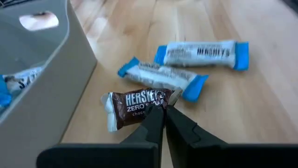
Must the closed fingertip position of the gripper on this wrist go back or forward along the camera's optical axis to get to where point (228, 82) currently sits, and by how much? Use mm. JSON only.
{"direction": "forward", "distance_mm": 32}

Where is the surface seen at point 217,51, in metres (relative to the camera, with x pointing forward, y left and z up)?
(0.148, -0.066, 0.033)

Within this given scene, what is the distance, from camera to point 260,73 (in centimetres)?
14.0

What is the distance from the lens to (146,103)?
0.11m

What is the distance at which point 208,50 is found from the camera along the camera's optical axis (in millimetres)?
152

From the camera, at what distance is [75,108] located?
16.1cm

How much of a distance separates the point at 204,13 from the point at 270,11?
83mm

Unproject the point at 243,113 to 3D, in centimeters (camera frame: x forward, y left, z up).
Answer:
(12.0, -7.4, -2.2)

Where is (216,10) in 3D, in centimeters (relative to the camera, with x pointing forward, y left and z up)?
(22.9, -10.1, 11.4)

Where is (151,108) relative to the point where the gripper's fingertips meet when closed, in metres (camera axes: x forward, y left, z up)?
(-0.001, 0.010, 0.003)

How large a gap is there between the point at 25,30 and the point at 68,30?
0.10 metres

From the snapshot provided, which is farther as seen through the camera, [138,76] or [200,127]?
[138,76]

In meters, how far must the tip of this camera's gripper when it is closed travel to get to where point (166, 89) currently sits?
0.02

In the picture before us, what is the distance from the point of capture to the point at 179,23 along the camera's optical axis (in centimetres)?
22.8

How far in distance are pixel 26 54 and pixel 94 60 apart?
117mm

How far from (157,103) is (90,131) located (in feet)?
0.25

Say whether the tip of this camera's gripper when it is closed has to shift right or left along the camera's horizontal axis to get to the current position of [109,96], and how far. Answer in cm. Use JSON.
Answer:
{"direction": "left", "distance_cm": 4.3}

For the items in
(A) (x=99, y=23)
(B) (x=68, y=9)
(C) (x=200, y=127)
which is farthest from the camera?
(A) (x=99, y=23)

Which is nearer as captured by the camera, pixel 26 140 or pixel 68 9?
pixel 26 140

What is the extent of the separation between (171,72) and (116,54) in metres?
0.10

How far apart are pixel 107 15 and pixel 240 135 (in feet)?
1.02

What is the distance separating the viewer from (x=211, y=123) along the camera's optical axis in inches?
4.74

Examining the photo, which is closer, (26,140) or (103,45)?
(26,140)

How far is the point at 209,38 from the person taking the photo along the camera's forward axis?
0.19 meters

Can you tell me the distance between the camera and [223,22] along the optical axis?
20.5cm

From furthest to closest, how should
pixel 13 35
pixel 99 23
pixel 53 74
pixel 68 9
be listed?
pixel 99 23 > pixel 13 35 > pixel 68 9 > pixel 53 74

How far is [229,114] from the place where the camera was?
0.12m
